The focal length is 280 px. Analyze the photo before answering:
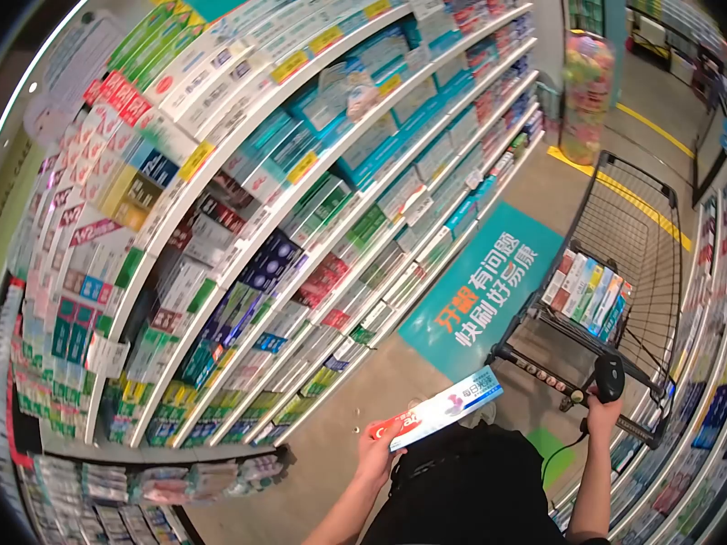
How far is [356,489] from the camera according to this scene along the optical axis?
34.5 centimetres

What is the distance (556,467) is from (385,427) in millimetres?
932

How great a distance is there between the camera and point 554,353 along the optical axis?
1.17 metres

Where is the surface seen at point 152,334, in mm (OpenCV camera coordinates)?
(-584, 168, 595)

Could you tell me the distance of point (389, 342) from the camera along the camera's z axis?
153.0 cm

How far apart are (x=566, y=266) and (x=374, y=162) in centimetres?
75.7

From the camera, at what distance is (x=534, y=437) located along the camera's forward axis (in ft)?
3.31

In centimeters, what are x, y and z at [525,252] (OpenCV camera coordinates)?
(91.9, -11.4, 140.2)

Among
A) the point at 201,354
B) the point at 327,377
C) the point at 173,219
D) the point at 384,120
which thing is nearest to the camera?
the point at 173,219

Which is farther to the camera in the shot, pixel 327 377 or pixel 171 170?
pixel 327 377

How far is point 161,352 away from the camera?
630mm

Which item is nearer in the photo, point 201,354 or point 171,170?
point 171,170

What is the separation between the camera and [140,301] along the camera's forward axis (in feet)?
2.23

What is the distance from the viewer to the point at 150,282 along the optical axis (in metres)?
0.67

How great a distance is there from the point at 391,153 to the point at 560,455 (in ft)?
4.13

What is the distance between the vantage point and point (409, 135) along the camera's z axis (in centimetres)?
82.6

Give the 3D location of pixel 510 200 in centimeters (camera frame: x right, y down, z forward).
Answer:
(89.0, -44.3, 149.5)

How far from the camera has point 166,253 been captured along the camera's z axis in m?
0.64

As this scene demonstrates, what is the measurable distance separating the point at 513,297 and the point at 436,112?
3.397 ft

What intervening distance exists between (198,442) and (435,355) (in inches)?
52.49

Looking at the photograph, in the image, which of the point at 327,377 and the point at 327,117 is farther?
the point at 327,377

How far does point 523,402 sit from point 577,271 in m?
0.76

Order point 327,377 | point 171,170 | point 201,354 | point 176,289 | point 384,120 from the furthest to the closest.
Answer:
point 327,377 → point 201,354 → point 384,120 → point 176,289 → point 171,170
